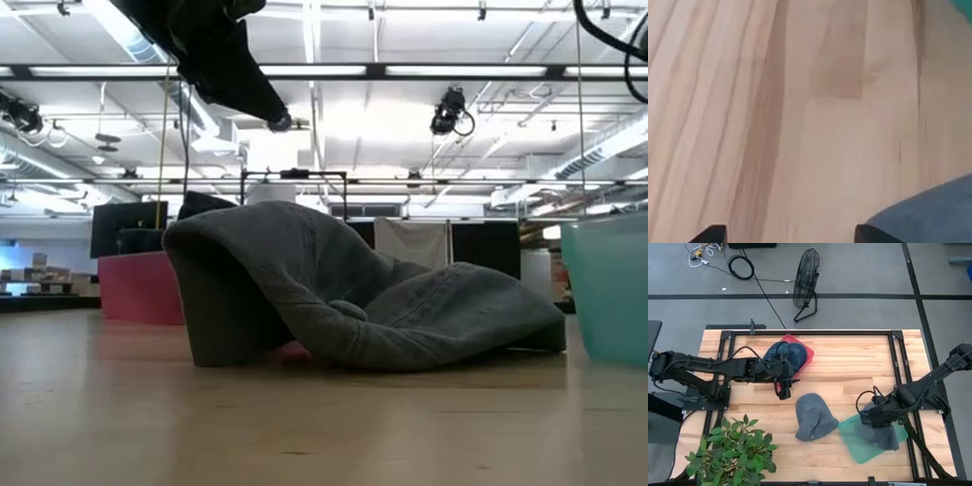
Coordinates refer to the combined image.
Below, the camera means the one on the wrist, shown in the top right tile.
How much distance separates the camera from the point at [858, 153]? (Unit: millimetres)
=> The camera is 355 millimetres from the point at [858, 153].
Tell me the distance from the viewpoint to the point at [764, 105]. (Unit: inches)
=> That's 15.4 inches.
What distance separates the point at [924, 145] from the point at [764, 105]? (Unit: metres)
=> Straight line: 0.139 metres.
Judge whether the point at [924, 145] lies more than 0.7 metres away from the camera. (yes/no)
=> no
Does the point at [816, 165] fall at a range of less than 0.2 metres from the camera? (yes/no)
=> no
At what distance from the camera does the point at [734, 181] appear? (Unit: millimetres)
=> That's 343 millimetres.
